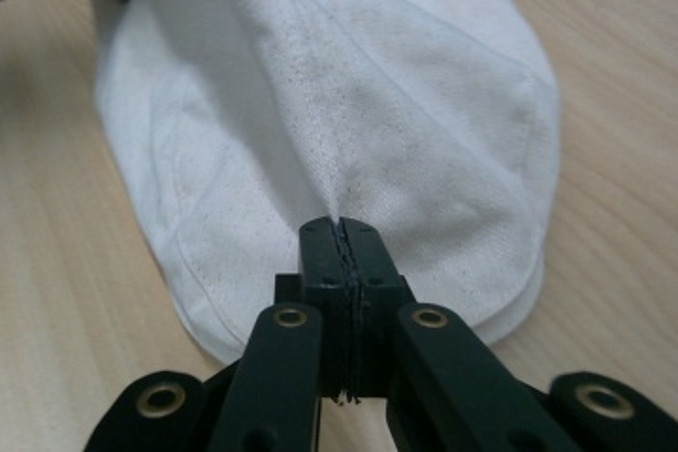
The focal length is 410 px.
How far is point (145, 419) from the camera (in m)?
0.052
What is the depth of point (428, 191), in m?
0.130
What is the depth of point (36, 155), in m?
0.214
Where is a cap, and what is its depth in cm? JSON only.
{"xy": [353, 121], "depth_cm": 12.5}
